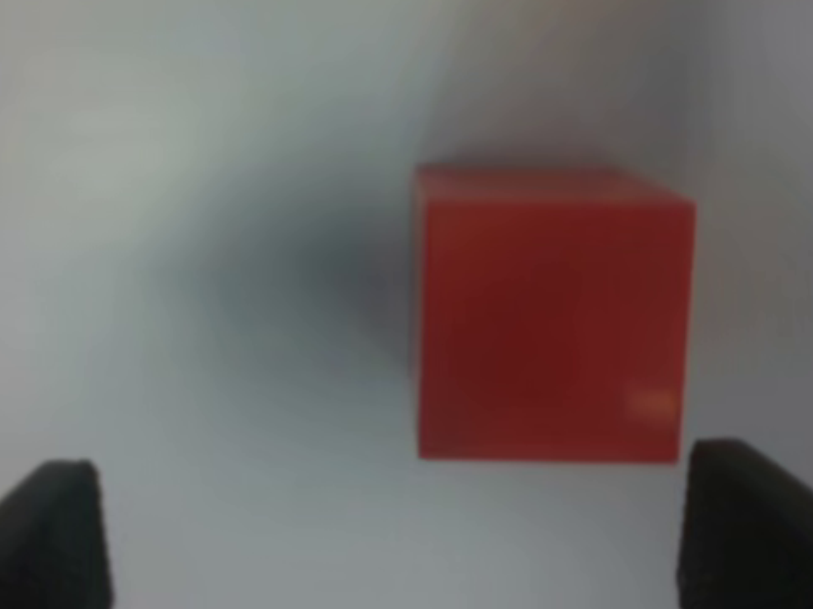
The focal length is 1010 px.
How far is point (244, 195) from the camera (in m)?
0.181
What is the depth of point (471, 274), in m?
0.141
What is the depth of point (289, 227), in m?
0.181
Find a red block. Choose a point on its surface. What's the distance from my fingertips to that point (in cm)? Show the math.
Where the fingertips would meet: at (383, 509), depth ≈ 12.0 cm
Red block: at (553, 316), depth ≈ 14.2 cm
Ahead = object depth − fingertip depth = 14.2 − 12.0 = 2.2 cm
Right of the fingertips ≈ 2.5 cm
Down from the fingertips ≈ -2.1 cm
Distance = √(ahead² + right² + down²) = √(2.2² + 2.5² + (-2.1)²) = 3.9 cm
